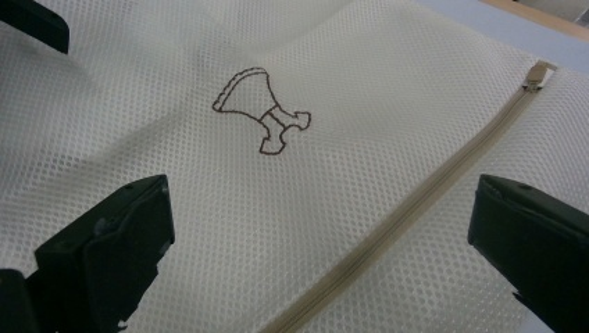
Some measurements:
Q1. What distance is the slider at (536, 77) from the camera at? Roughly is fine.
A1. About 234 millimetres

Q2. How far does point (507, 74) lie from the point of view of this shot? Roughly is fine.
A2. About 237 millimetres

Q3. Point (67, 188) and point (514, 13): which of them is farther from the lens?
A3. Point (514, 13)

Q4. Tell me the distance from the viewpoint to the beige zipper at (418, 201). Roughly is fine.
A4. About 173 millimetres

